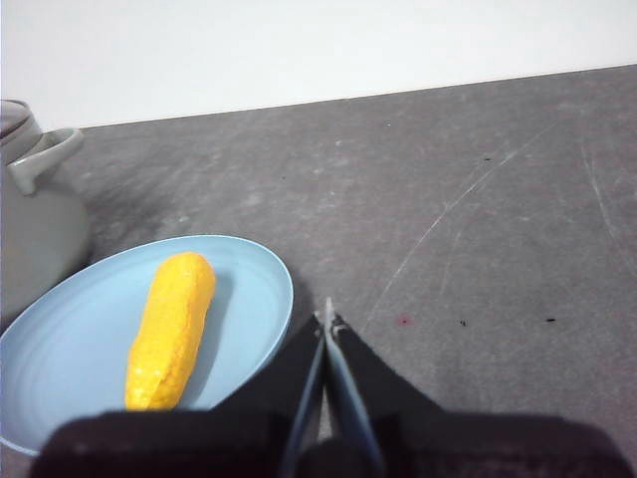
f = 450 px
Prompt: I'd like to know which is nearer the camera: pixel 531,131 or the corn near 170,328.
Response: the corn near 170,328

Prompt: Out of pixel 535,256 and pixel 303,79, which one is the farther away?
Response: pixel 303,79

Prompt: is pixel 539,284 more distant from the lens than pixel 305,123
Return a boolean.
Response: false

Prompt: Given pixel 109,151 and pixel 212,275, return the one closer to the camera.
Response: pixel 212,275

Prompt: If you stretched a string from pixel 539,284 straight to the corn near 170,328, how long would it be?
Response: 9.5 inches

